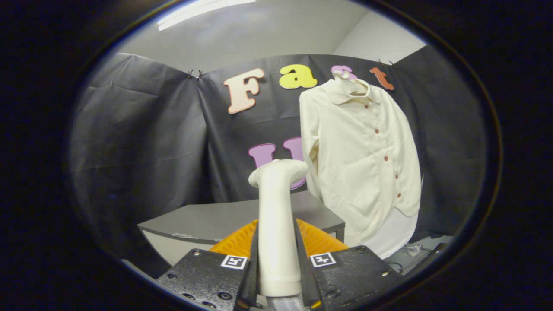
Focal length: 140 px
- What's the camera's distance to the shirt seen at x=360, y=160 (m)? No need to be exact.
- 0.36 metres.
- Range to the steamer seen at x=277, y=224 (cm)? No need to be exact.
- I'd estimate 11 centimetres.
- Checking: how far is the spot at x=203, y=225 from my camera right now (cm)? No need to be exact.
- It's about 27 centimetres away.
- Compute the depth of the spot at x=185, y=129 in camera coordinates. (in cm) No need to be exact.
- Its depth is about 62 centimetres.
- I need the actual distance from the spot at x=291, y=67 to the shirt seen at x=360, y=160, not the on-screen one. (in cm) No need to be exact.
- It's about 85 centimetres.
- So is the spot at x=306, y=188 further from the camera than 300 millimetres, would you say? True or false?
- True
